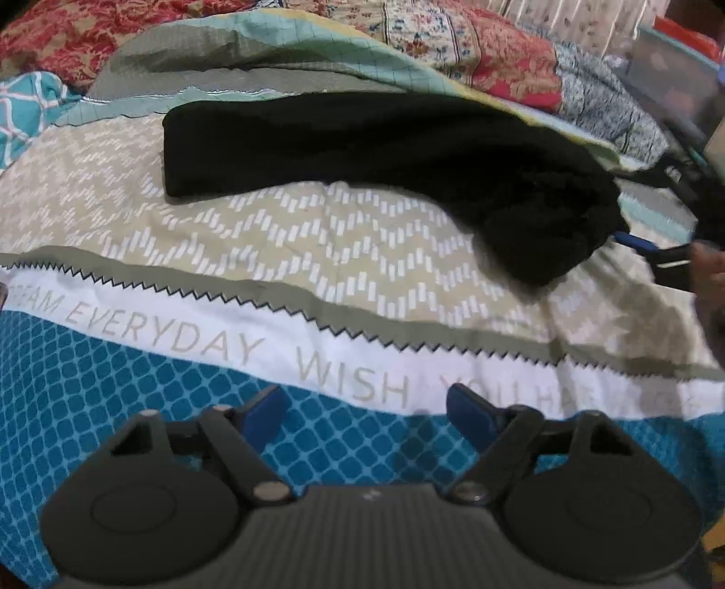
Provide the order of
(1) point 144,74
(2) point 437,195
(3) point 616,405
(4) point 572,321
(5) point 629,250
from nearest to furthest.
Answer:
(3) point 616,405 < (4) point 572,321 < (2) point 437,195 < (5) point 629,250 < (1) point 144,74

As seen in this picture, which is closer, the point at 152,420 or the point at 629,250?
the point at 152,420

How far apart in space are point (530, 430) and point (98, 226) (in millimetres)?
297

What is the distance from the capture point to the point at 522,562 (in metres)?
0.038

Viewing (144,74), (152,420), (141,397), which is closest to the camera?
(152,420)

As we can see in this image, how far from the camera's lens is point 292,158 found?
0.255m

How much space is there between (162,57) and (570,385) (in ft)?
2.378

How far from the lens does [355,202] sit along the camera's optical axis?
0.256 m

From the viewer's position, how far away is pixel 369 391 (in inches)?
6.86

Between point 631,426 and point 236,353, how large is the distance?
0.890 feet

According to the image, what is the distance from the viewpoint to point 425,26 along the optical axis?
0.440 m

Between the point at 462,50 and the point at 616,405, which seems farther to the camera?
the point at 462,50

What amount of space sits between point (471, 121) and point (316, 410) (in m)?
0.258

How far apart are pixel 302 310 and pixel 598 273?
29.2 cm

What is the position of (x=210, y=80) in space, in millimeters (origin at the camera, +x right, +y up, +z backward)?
(-256, 366, -398)

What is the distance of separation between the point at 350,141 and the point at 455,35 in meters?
0.441

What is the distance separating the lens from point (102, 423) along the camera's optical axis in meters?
0.121

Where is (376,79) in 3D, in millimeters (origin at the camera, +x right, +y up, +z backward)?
(8, 374, -453)

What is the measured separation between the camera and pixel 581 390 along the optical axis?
0.641 feet

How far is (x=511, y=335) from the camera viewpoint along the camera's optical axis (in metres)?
0.216

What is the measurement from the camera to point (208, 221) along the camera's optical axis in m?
0.209

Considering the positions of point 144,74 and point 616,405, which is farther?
point 144,74

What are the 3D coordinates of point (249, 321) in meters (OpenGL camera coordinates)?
(-0.066, -0.006, -0.175)
